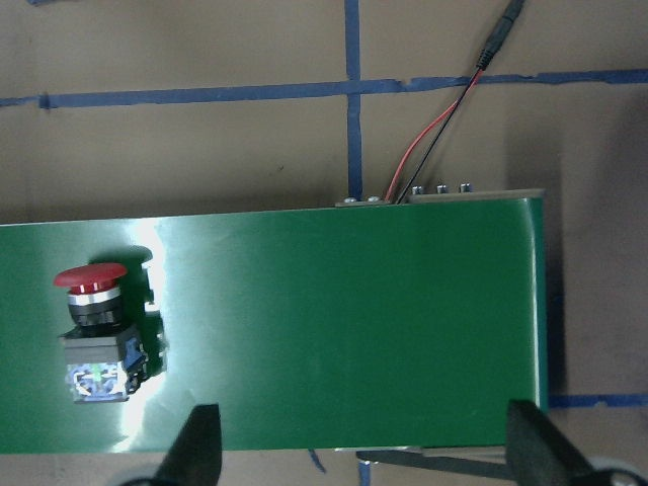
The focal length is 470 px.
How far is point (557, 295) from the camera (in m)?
0.35
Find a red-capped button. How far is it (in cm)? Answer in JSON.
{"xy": [97, 277], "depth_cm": 28.0}
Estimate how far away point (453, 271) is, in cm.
28.2
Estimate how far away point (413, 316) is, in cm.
28.5
